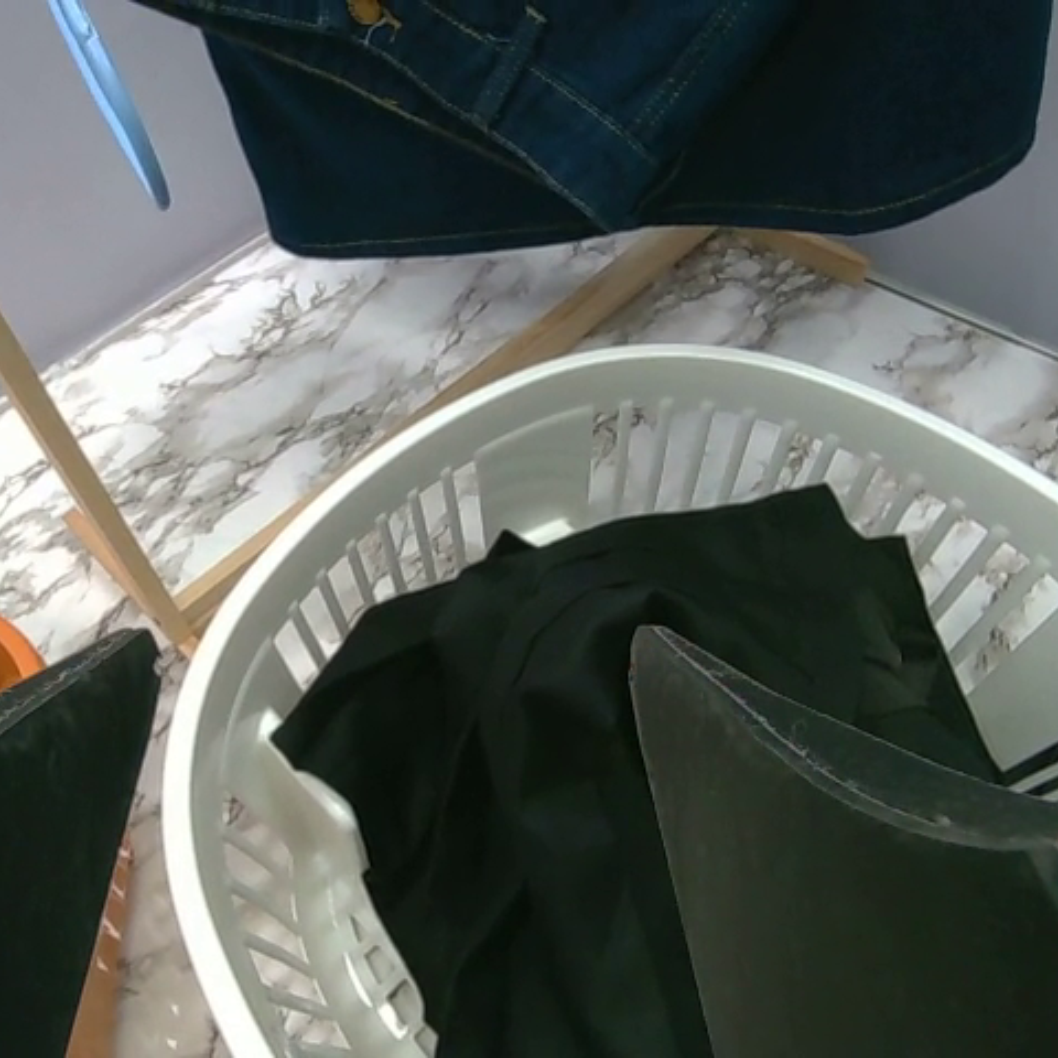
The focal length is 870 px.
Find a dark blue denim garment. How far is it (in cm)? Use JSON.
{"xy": [408, 126], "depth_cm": 50.1}
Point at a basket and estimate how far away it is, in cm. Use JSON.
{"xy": [589, 439], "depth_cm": 48.9}
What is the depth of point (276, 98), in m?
0.524
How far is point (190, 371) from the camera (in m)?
0.712
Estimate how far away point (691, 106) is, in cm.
39.1
